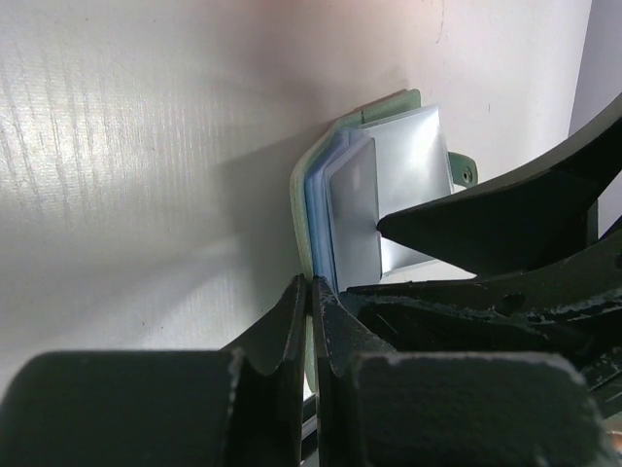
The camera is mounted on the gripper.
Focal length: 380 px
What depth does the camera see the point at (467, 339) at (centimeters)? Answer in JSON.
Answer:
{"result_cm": 12.6}
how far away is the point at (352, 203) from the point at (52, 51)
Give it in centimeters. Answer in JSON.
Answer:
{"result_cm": 11.4}
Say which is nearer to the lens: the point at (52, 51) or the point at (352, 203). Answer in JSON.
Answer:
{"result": "point at (52, 51)"}
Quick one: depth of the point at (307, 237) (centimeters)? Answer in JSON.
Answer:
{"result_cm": 14.0}
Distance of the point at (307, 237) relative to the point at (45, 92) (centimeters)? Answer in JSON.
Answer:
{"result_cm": 8.8}
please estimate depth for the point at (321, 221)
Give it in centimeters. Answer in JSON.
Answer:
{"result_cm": 13.9}
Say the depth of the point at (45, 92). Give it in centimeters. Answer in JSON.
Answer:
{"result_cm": 9.9}
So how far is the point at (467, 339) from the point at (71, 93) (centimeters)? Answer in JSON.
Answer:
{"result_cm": 14.1}
